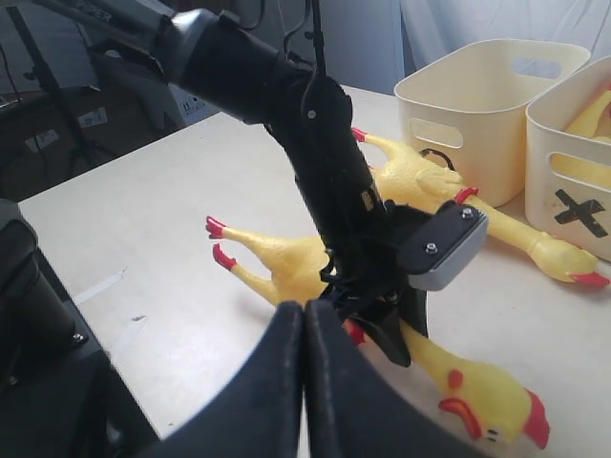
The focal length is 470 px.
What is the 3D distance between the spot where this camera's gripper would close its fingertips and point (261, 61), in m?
0.218

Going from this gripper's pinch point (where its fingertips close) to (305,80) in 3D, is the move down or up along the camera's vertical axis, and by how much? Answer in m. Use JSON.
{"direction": "up", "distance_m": 0.115}

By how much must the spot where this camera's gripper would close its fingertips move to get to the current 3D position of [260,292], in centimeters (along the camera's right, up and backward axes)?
(-4.8, -5.6, -38.2)

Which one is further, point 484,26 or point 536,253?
point 484,26

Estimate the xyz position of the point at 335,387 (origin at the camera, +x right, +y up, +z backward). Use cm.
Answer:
(0.5, -2.9, -7.8)

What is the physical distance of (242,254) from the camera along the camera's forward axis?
2.072 feet

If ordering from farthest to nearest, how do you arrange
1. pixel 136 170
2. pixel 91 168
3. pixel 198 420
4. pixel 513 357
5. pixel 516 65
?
pixel 91 168 > pixel 136 170 > pixel 516 65 > pixel 513 357 > pixel 198 420

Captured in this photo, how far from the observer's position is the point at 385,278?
340 millimetres

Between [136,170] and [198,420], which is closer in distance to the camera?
[198,420]

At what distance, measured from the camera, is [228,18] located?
0.290 meters

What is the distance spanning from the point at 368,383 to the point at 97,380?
500 millimetres

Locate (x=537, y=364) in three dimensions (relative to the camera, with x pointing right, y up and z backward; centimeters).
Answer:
(20.9, -13.9, -42.3)

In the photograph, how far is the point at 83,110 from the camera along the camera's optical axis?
1.852 meters

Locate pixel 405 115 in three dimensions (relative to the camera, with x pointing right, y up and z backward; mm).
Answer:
(133, 122, -618)

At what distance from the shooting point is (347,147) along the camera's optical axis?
0.316m

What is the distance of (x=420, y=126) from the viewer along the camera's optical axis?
60.4 centimetres

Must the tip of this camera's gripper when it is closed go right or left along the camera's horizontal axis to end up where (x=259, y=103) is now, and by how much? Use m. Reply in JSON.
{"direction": "left", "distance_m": 0.030}

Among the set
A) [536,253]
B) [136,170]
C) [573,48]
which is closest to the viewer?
[536,253]

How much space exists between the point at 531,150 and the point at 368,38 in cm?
107.4

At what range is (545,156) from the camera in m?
0.491

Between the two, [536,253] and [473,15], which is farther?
[473,15]

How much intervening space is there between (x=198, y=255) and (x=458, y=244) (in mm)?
431

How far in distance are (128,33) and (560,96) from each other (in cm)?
49.1

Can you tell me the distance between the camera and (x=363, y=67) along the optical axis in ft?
5.146

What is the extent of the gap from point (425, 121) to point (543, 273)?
22.3 centimetres

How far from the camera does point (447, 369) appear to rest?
1.153ft

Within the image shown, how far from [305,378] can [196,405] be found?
0.401 m
